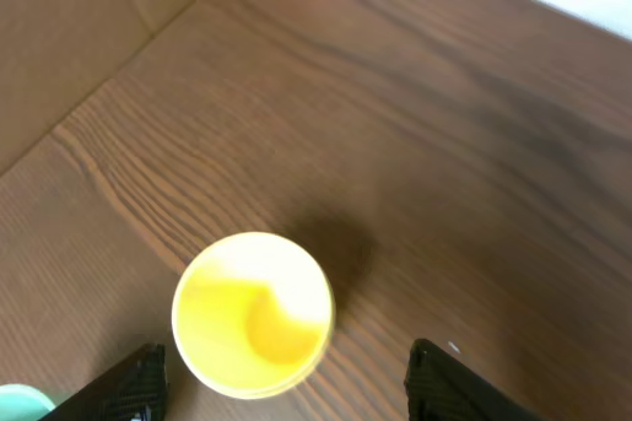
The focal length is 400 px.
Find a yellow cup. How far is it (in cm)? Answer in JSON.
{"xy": [254, 305], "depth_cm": 26.6}
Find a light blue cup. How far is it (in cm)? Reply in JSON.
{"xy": [11, 405], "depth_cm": 20.8}
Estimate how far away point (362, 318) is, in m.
0.257
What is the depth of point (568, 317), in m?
0.235
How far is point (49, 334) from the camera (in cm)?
29.3
